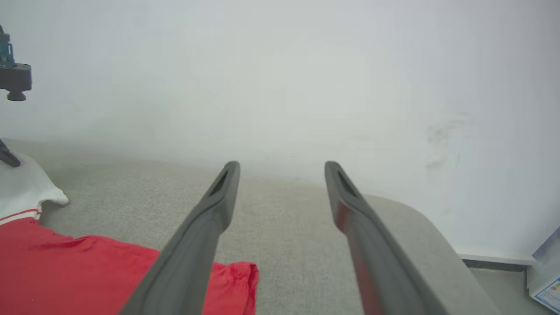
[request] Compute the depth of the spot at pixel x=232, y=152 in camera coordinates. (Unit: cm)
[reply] 58.2 cm.
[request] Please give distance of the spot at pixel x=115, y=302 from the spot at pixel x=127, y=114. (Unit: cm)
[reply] 50.4 cm.
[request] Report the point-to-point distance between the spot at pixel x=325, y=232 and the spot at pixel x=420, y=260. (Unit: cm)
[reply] 14.2 cm.
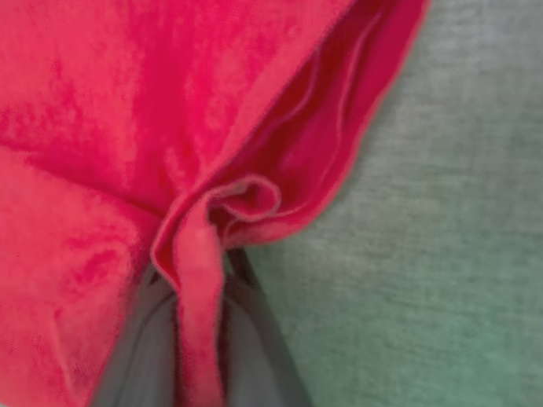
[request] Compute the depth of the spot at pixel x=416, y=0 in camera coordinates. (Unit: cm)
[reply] 8.2 cm.
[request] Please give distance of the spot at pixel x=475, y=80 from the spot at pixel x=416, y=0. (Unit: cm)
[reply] 2.0 cm.
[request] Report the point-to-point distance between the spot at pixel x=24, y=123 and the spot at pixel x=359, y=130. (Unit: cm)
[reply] 9.3 cm.
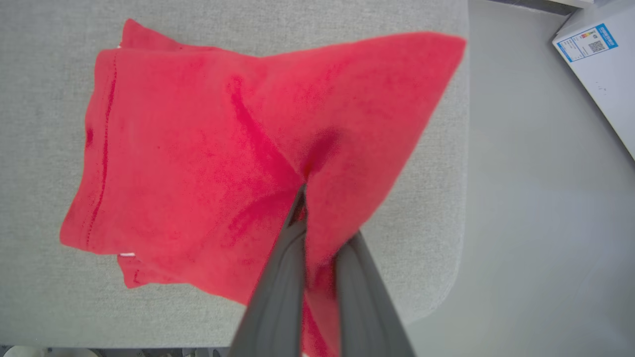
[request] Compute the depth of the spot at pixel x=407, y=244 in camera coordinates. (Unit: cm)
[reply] 22.1 cm.
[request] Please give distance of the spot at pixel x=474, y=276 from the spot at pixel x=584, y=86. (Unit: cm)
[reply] 64.4 cm.
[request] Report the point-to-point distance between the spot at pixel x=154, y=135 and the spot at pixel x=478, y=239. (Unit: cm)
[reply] 82.0 cm.
